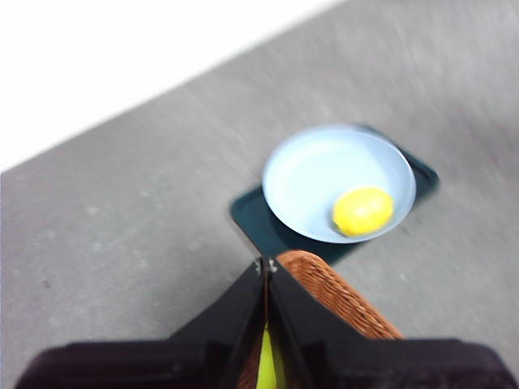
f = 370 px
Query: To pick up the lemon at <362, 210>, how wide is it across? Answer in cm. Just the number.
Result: 7.7
